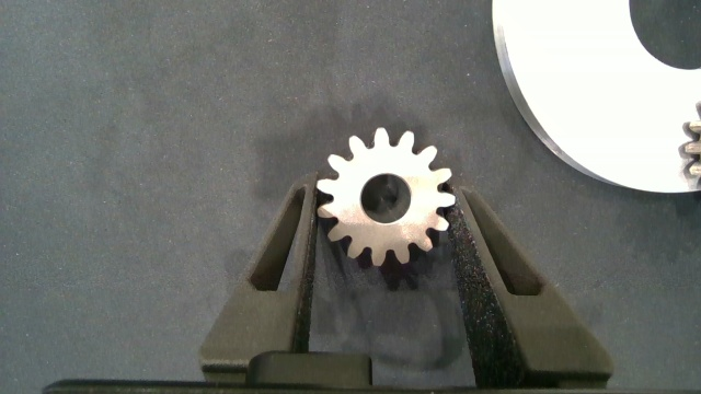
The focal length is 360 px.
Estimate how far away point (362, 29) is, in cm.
12.5
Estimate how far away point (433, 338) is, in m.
0.146
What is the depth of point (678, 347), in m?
0.155
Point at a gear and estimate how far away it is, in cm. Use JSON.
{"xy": [386, 200], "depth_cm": 12.8}
